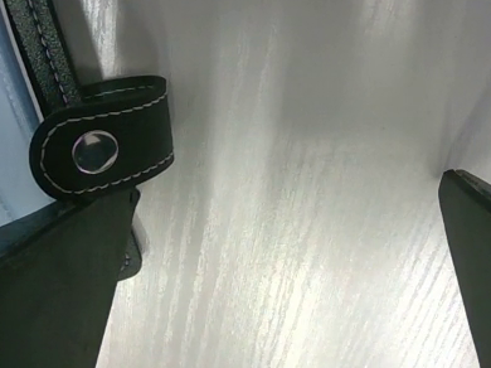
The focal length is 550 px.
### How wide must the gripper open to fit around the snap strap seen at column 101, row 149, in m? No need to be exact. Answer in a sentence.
From the image, the width of the snap strap seen at column 101, row 149 is estimated at 0.03m.

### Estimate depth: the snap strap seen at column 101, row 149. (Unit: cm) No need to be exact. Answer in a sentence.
The depth of the snap strap seen at column 101, row 149 is 12cm.

